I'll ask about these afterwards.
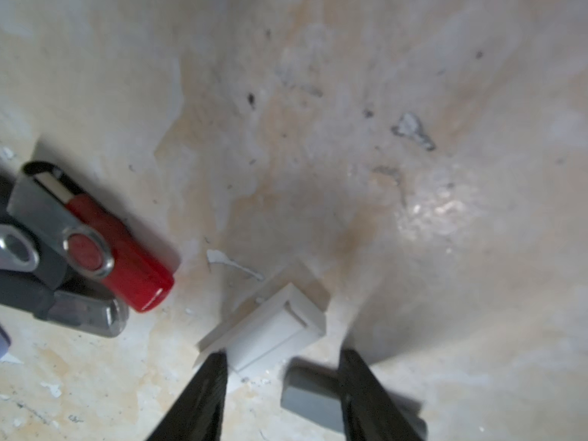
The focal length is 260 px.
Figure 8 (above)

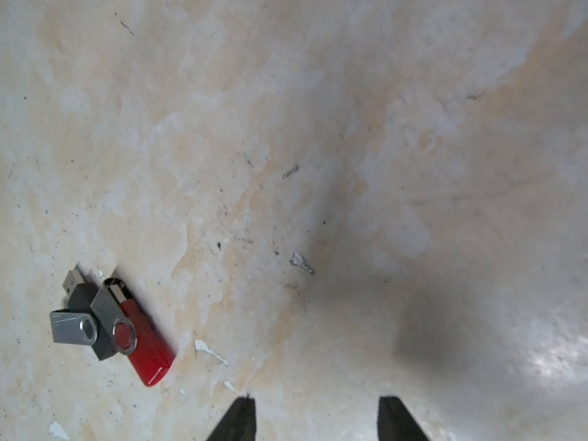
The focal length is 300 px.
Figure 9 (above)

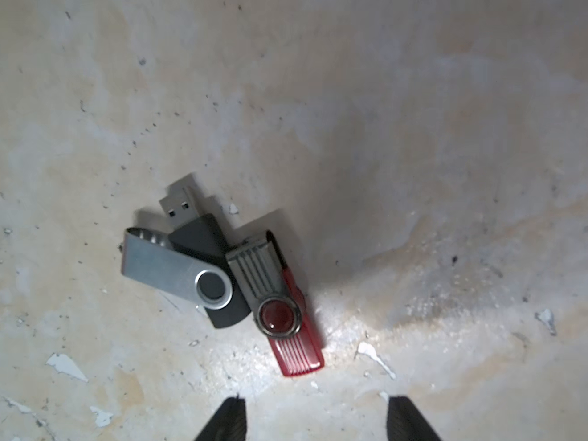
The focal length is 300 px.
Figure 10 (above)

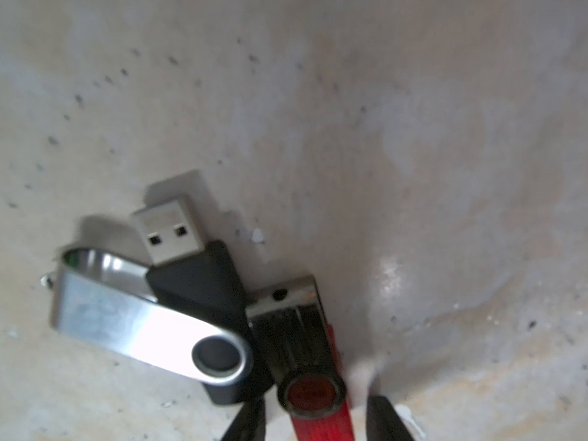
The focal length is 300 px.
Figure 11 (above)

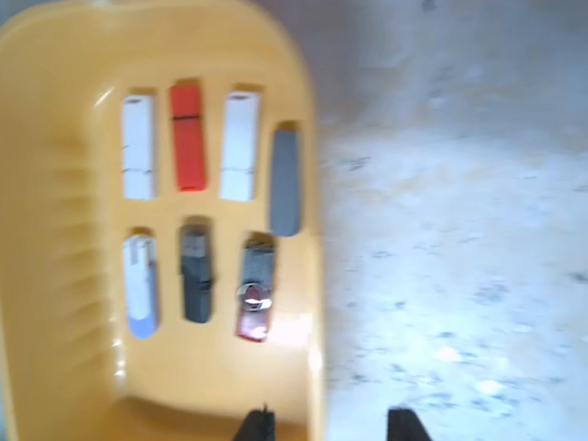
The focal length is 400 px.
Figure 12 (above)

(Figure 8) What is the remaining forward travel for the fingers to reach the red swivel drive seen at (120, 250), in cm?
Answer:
0.6 cm
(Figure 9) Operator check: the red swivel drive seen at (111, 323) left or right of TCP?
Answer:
left
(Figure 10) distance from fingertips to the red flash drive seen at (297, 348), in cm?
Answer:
2.6 cm
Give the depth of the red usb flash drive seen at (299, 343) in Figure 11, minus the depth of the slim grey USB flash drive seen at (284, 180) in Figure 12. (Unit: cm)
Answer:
-14.4 cm
